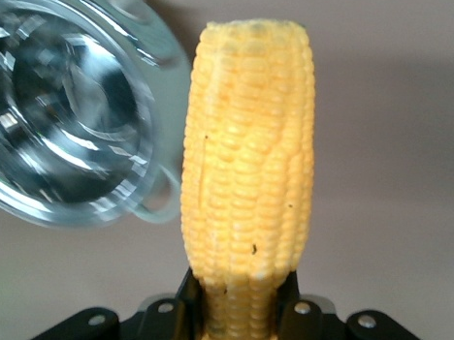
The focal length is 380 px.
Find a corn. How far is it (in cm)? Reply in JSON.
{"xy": [246, 178], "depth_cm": 11.8}
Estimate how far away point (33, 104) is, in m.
0.425
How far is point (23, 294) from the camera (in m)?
0.629
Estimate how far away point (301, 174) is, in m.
0.123
